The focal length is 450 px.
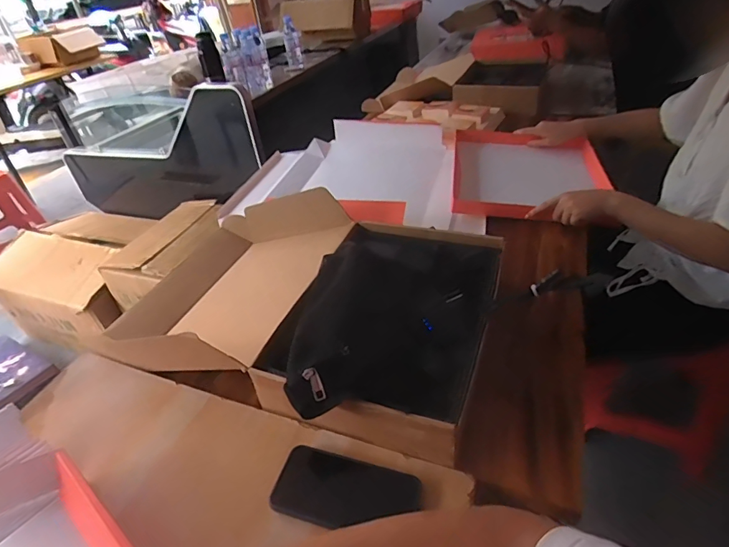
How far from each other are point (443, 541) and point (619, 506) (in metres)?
1.331

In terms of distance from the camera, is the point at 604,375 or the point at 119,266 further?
the point at 119,266

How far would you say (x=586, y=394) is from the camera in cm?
123.1

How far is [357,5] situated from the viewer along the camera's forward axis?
7.506 feet

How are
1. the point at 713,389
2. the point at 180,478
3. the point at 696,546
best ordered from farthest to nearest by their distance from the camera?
the point at 696,546, the point at 713,389, the point at 180,478

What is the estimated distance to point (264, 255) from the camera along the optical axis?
2.923 feet

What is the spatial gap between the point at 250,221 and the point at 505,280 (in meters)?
0.493

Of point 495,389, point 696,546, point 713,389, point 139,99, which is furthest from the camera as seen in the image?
point 139,99

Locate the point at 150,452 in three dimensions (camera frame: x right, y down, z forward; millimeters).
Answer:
(-256, 214, 534)

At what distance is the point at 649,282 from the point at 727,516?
0.811 meters

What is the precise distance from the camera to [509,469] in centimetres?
51.3

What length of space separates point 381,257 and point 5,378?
162.8 centimetres

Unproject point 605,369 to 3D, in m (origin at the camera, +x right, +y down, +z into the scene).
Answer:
(0.635, 0.253, 1.176)

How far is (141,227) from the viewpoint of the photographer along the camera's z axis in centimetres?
197.3

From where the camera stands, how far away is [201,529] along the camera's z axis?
0.462 meters

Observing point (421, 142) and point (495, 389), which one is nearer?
point (495, 389)

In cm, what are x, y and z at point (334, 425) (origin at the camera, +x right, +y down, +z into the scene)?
(-3.7, 18.8, 55.0)

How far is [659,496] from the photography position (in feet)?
4.307

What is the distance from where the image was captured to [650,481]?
1.311 metres

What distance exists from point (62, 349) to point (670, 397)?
6.869 ft

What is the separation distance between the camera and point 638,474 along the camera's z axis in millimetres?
1316

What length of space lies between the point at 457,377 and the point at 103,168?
2.143 m

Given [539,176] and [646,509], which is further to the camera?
[646,509]
